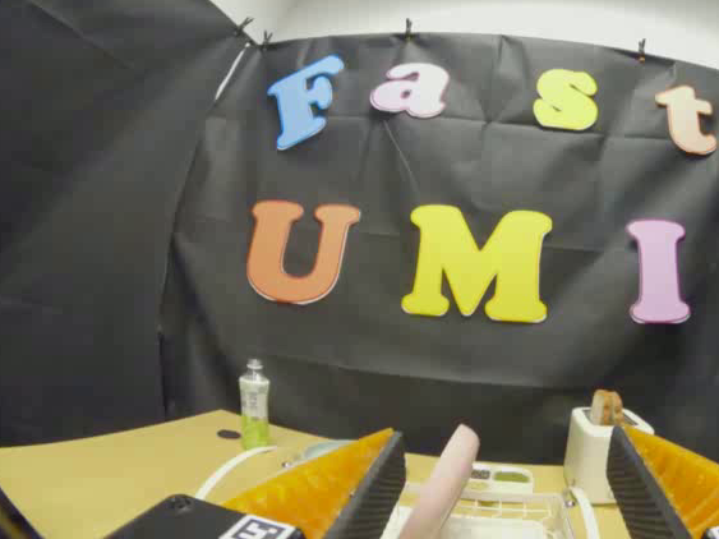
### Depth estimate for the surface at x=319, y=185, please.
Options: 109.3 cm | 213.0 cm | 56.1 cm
109.3 cm

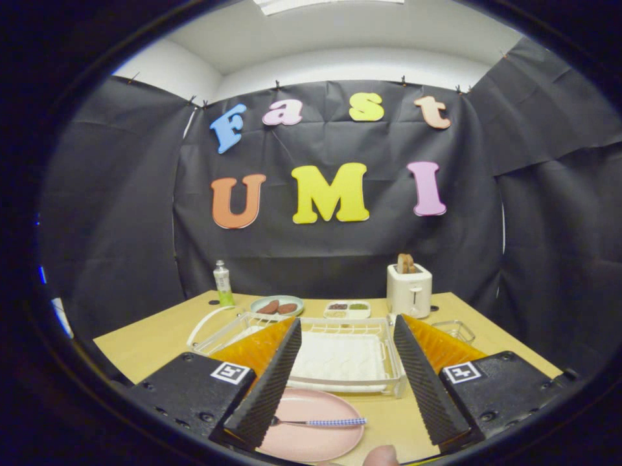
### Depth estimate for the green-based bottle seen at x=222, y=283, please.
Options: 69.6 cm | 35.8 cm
69.6 cm

